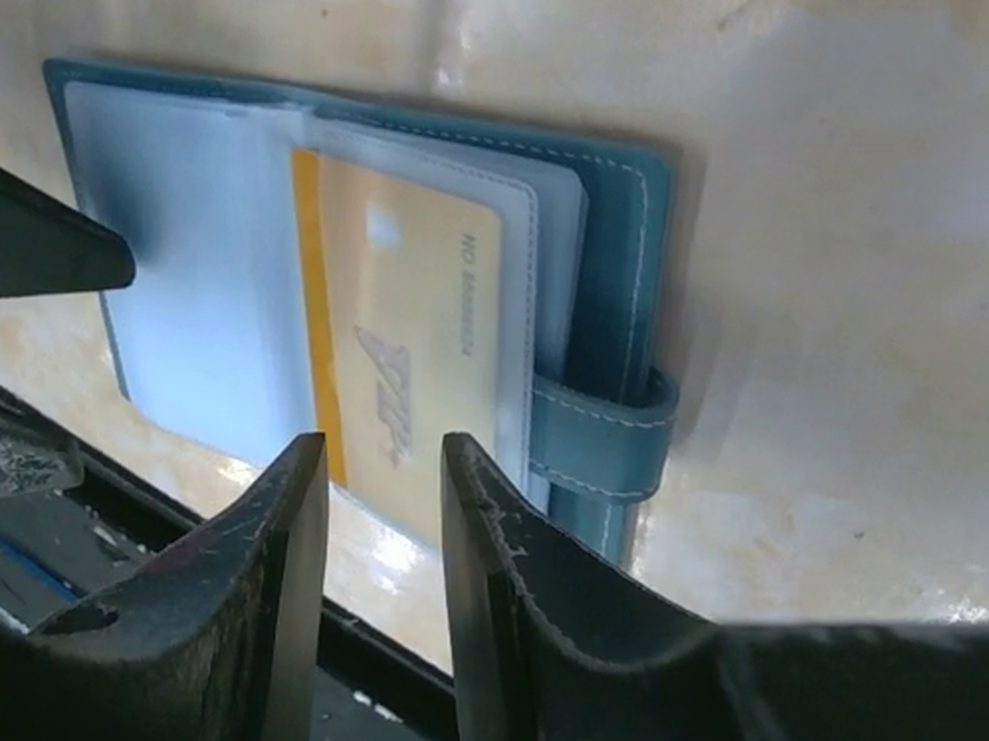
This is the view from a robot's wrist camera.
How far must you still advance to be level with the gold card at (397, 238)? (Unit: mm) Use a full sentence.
Along the gripper's pointing direction, the gold card at (397, 238) lies ahead of the fingertips by 37 millimetres.
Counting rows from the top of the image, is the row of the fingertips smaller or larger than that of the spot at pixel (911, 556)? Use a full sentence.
The row number is smaller for the fingertips.
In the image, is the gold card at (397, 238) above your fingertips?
Yes.
